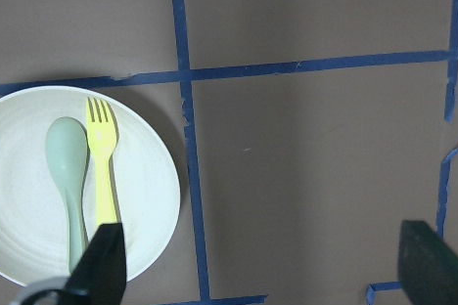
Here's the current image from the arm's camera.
Q: if the hand moves 20 cm straight ahead, does it still fall short of the fork
A: yes
Q: sideways move needed to align with the fork?
A: 12.8 cm left
Q: fingertips—the spoon distance?
A: around 28.4 cm
Q: With respect to the gripper, is the plate located at column 8, row 211 located on the left or on the right?
A: left
Q: The plate located at column 8, row 211: how far in front of the fingers, along the direction the hand points?
A: around 24.8 cm
